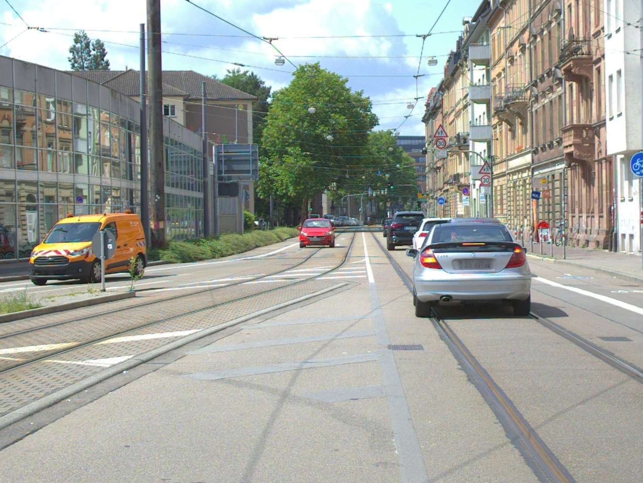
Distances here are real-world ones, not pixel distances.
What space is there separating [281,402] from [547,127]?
67958 millimetres

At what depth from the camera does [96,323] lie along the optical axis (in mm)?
21025

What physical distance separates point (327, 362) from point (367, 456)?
5.72 metres

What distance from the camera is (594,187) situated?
6316cm

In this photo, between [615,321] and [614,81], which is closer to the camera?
[615,321]

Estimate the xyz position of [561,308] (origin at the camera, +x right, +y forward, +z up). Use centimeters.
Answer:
(371, 2312, -103)

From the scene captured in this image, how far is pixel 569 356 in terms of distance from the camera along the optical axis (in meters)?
15.6

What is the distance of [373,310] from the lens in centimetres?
2322

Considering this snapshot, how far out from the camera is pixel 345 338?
1809cm

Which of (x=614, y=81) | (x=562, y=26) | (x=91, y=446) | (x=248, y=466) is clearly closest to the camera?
(x=248, y=466)

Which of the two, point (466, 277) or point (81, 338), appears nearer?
point (81, 338)

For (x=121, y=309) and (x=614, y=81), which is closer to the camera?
(x=121, y=309)

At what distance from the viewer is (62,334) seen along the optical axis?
19.3 m

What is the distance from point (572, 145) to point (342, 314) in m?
48.3

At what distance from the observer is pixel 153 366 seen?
14.9 meters

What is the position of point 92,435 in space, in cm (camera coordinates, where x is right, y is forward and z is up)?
(-156, 1021, -131)

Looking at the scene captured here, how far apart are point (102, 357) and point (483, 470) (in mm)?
7631

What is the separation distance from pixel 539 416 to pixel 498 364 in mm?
3656

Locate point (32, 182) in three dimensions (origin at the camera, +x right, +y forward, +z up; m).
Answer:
(-10.10, 52.53, 2.05)

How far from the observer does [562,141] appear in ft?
237

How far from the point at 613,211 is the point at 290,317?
38.1m

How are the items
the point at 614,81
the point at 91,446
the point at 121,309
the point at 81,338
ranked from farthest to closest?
1. the point at 614,81
2. the point at 121,309
3. the point at 81,338
4. the point at 91,446

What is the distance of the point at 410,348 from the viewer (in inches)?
662
